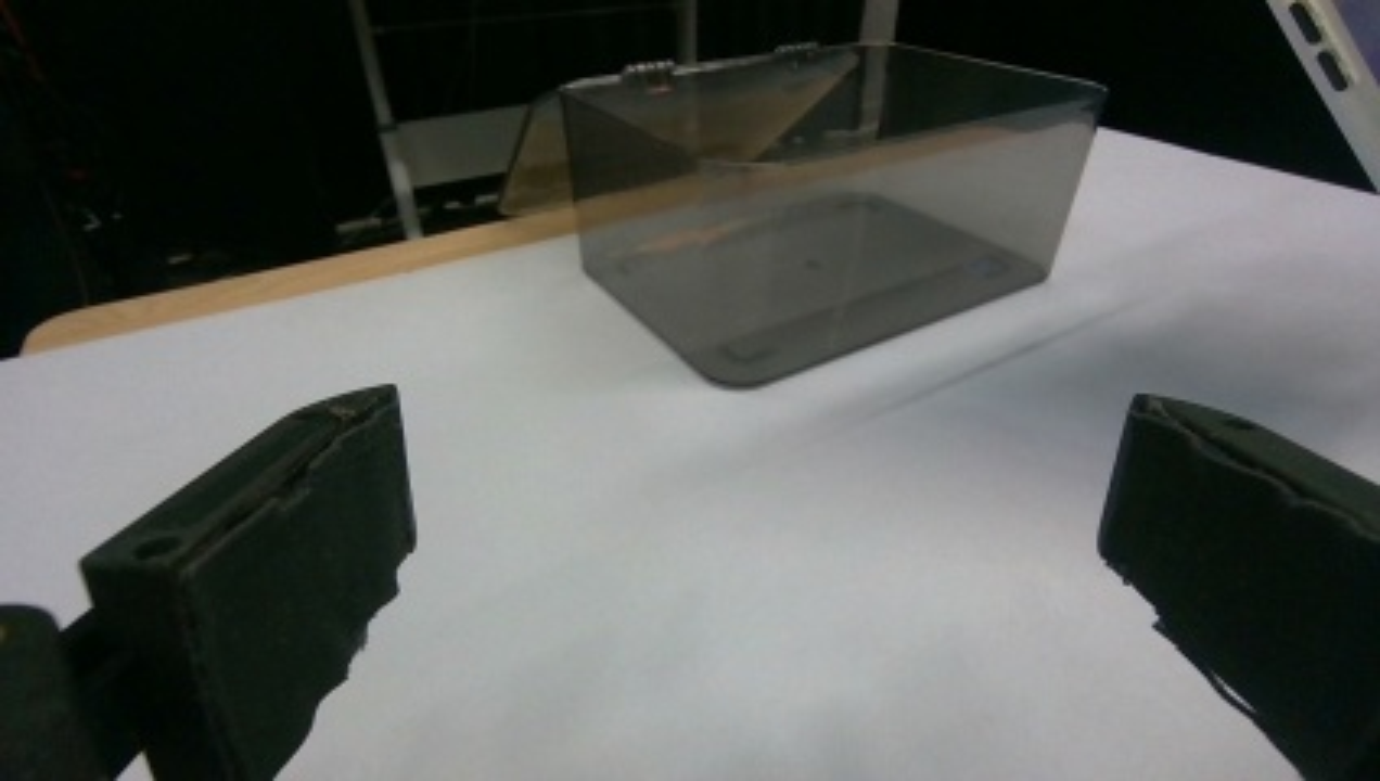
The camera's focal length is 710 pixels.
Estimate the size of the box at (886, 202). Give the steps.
True size ≈ 25.7 cm
Endpoints: (581, 239), (1079, 179)
Apparent size = sqrt((1079 - 581)^2 + (239 - 179)^2) = 502 px
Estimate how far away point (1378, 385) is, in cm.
30.6
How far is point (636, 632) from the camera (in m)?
0.21
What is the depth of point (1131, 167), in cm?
54.9
